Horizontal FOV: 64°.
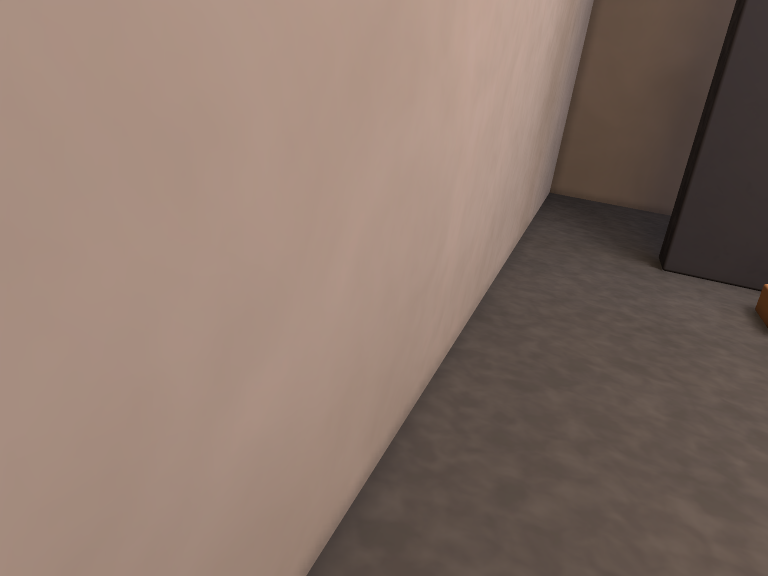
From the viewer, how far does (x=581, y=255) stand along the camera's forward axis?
1960 millimetres

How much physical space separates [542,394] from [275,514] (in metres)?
0.653

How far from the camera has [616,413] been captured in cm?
100.6

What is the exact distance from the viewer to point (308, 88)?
366 mm

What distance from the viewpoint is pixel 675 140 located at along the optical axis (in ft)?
9.250

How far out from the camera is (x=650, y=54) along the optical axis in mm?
2756

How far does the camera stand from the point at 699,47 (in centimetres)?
268.7

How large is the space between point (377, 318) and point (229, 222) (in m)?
0.326

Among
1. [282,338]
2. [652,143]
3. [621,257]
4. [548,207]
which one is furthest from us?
[652,143]

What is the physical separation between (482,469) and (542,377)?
33.2cm

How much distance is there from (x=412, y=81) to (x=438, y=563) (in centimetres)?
48.8

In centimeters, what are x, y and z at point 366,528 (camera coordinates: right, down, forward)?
(-1.9, 26.8, 67.9)

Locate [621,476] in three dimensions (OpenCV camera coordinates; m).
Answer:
(0.327, 0.259, 0.839)

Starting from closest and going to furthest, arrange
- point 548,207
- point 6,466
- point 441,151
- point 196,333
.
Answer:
1. point 6,466
2. point 196,333
3. point 441,151
4. point 548,207

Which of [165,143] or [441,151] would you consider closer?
[165,143]

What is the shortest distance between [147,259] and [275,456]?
23.7 cm

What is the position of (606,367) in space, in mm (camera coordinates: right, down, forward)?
(427, 153, 1172)

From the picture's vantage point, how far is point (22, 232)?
20.1 cm

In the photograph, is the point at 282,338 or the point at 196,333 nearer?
the point at 196,333

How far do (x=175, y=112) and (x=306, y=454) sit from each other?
1.117ft

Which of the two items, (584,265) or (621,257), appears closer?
(584,265)

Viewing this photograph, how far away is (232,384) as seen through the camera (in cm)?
36.4

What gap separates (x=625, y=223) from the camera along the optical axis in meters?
2.573
